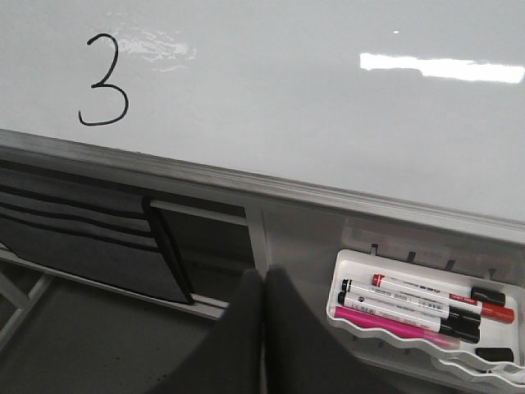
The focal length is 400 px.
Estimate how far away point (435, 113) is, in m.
0.32
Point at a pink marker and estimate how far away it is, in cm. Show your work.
Pixel: (365, 320)
Endpoints: (335, 312), (458, 345)
Size in pixels = sqrt((458 - 335)^2 + (345 - 312)^2) = 127 px
True size ≈ 12.8 cm
Depth = focal length * true size / size in pixels = 400 * 12.8 / 127 = 40.3 cm
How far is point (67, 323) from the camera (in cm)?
120.6
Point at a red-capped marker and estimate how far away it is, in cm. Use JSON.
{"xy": [490, 311], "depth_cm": 42.8}
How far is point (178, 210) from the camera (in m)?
0.52
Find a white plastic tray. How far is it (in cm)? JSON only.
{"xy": [356, 266], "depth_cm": 47.0}
